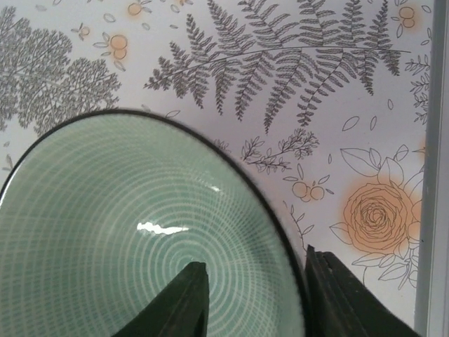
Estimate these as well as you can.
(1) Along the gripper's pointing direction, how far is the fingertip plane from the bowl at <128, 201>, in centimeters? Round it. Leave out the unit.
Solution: 3
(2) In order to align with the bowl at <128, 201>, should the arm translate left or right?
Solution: left
